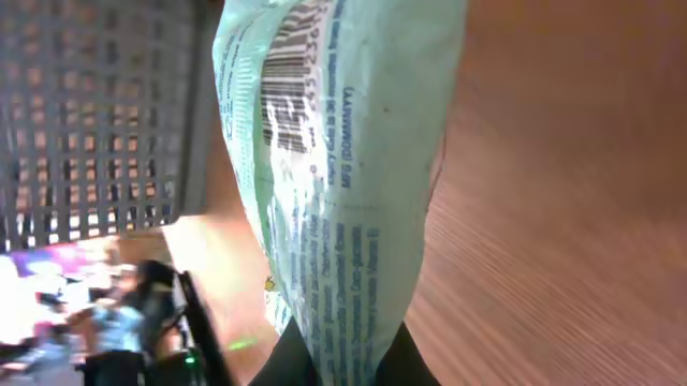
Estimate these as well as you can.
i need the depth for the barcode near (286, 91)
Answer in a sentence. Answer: The z-distance from the camera to the barcode near (286, 91) is 71 millimetres.
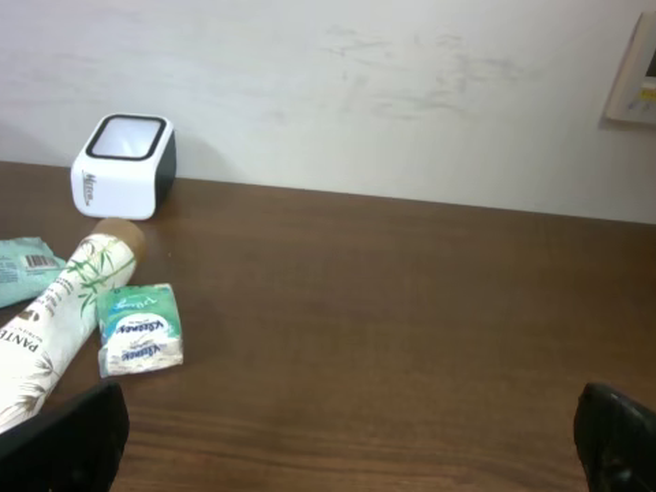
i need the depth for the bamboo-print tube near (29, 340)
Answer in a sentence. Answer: The z-distance from the camera to the bamboo-print tube near (29, 340) is 283 millimetres.
